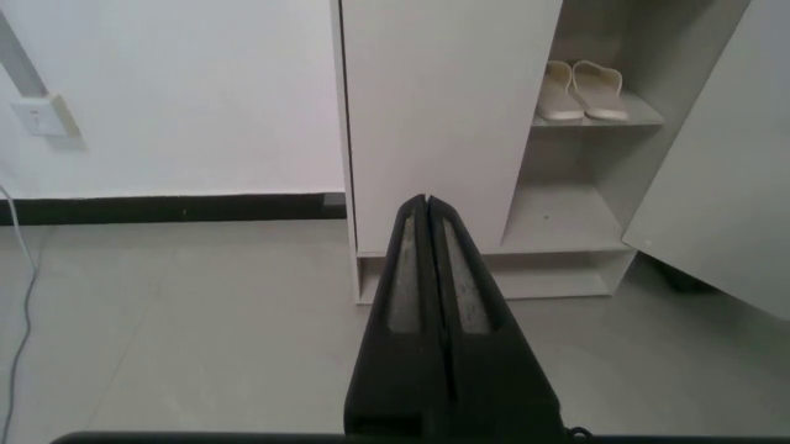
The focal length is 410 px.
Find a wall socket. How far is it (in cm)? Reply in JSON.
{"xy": [42, 111], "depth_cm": 67.0}
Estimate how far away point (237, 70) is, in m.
0.663
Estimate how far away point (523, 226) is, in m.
0.676
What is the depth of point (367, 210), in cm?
54.7
